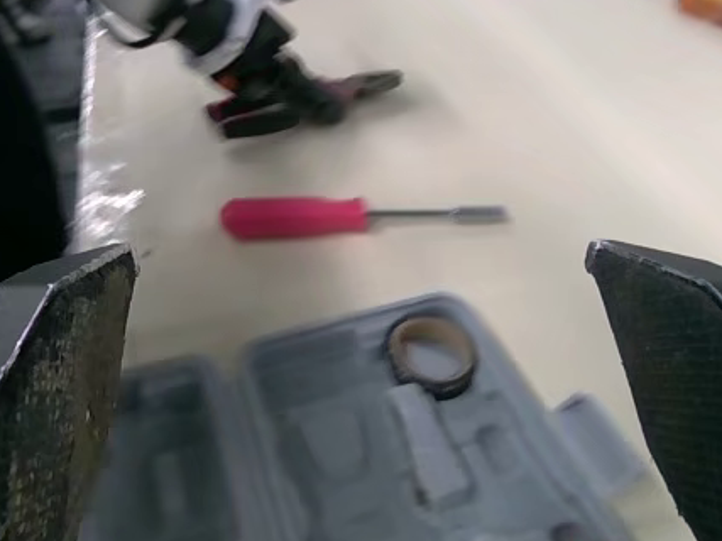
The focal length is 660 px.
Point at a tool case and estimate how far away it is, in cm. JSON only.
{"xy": [289, 457], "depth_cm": 27.1}
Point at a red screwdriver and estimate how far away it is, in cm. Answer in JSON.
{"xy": [271, 217], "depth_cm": 38.8}
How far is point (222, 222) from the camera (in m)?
0.390
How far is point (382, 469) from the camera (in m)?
0.274
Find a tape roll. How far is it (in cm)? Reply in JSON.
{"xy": [440, 333], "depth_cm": 32.2}
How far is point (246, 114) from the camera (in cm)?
47.1
